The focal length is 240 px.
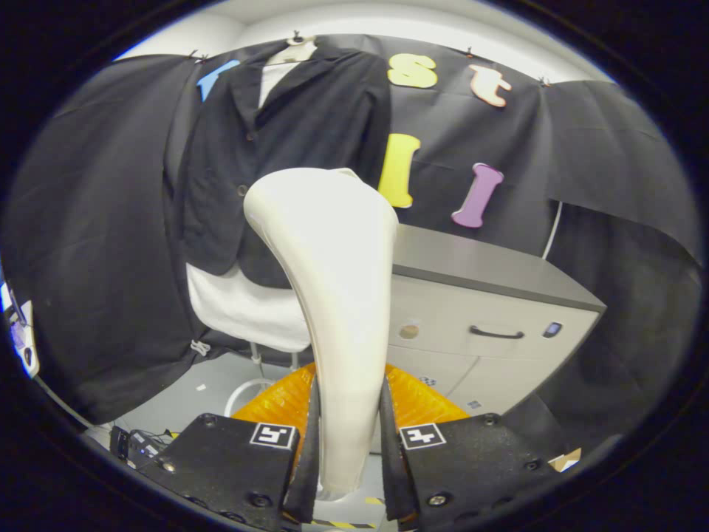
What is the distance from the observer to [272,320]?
0.467 metres

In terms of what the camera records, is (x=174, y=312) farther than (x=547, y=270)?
Yes

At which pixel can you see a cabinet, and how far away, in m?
(487, 295), 0.326 m

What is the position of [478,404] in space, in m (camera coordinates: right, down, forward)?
(0.325, 0.411, 0.450)

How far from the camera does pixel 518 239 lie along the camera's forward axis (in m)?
0.837

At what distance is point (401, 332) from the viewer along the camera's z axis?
0.384m

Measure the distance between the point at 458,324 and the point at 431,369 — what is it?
0.137 m

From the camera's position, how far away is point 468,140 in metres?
0.722

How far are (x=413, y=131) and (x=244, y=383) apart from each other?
172.2 centimetres

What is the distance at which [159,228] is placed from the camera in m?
0.871

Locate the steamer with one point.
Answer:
(334,295)

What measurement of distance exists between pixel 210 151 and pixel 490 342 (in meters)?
0.699

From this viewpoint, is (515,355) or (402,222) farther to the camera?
(402,222)

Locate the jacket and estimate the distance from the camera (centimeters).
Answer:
(289, 140), 36.6 centimeters

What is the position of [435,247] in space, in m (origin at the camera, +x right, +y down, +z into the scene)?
(0.164, -0.043, 0.463)

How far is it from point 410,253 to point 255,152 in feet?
1.176

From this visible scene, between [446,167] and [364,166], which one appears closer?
[364,166]

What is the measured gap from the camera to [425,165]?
793 mm

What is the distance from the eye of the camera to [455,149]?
0.750 m

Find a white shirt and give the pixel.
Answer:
[244, 310]

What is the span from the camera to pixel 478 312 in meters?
0.341
